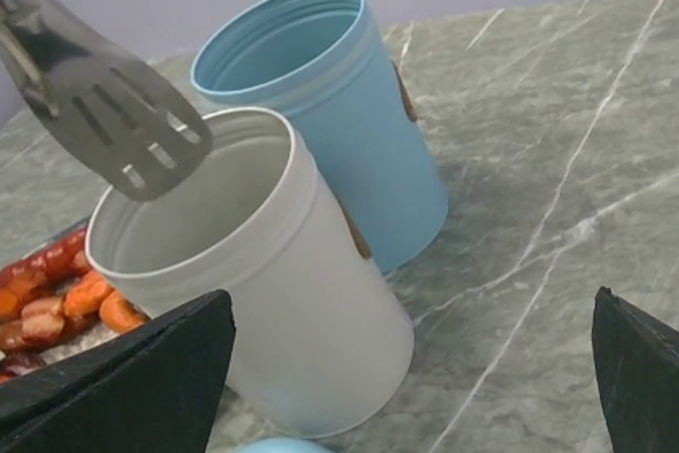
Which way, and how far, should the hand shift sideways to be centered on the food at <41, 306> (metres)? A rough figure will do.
0.28 to the left

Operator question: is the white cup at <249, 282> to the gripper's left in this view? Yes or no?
Yes

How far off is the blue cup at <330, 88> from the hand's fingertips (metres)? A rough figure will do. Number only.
0.21

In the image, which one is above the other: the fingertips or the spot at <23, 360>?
The fingertips

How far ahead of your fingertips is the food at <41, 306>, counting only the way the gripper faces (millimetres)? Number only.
168

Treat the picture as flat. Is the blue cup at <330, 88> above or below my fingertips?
Above

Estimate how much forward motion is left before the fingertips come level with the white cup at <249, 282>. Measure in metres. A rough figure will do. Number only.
0.07

